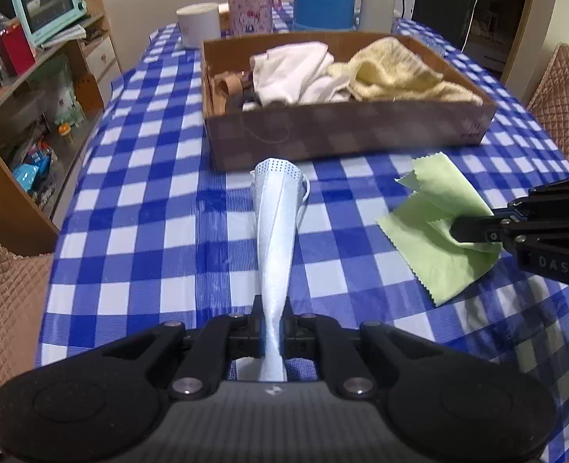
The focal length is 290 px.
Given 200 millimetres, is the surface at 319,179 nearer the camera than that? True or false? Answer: False.
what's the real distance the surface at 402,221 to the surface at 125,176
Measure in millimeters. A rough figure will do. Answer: 272
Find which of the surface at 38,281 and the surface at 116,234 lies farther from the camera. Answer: surface at 38,281
